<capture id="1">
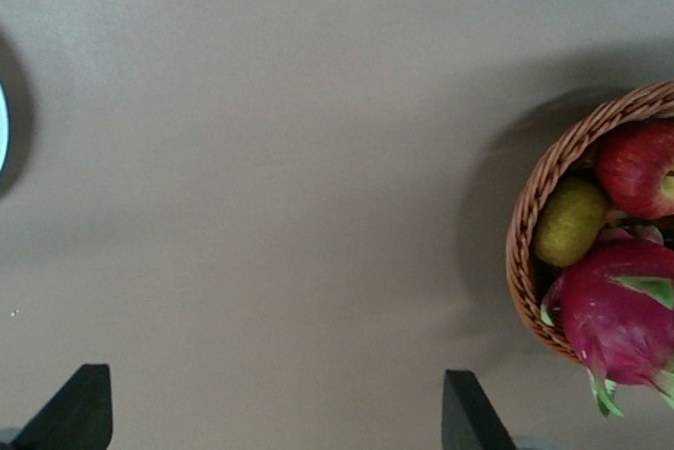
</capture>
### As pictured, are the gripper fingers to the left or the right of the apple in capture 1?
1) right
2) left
2)

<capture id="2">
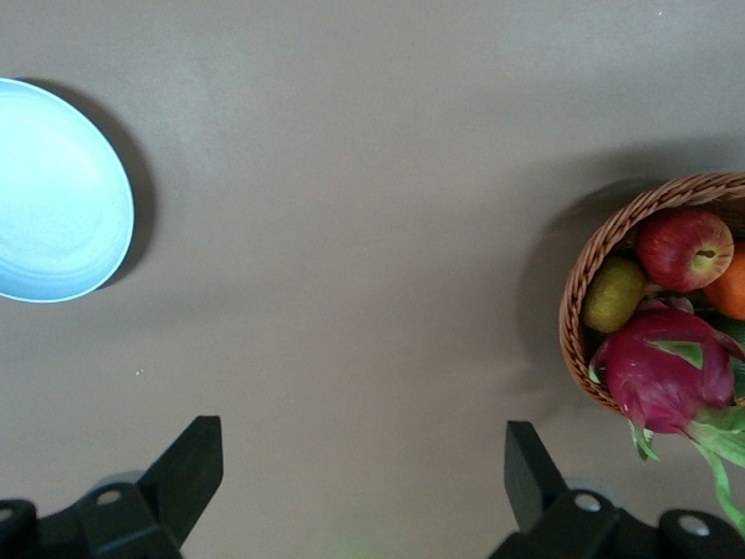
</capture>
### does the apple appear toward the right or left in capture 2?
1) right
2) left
1)

